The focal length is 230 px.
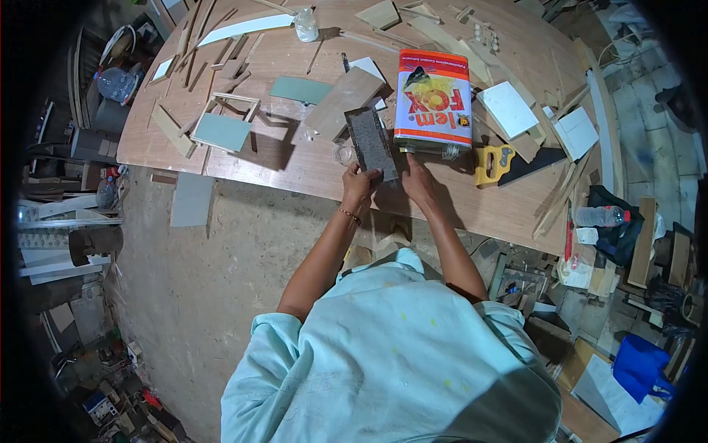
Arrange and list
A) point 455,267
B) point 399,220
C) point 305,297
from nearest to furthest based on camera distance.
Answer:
1. point 305,297
2. point 455,267
3. point 399,220

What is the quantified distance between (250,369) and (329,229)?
0.251 metres

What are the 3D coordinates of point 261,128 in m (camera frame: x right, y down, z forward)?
(-0.289, -0.278, 0.531)

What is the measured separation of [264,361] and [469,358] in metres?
0.227

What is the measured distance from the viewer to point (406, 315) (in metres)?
0.267

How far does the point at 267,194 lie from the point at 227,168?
0.781 m

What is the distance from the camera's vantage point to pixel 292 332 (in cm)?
25.4

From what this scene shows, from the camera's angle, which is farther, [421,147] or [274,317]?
[421,147]

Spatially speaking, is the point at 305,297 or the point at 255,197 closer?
the point at 305,297

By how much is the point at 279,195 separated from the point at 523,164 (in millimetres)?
1239

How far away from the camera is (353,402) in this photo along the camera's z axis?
16.3cm

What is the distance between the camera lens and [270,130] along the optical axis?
534 mm

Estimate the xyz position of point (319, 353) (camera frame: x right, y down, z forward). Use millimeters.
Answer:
(-51, 137, 219)

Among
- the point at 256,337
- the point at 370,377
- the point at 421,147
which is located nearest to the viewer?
the point at 370,377

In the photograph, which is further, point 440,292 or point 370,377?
point 440,292

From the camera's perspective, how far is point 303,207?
129.5cm

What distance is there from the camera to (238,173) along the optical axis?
0.536 m

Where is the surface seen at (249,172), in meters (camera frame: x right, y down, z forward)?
(-0.311, -0.151, 0.535)

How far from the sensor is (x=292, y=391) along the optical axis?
17.1 centimetres

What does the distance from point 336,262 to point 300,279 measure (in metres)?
0.067

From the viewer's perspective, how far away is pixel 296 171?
0.537 metres

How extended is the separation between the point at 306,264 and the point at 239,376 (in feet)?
0.686

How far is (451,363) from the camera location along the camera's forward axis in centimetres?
19.8
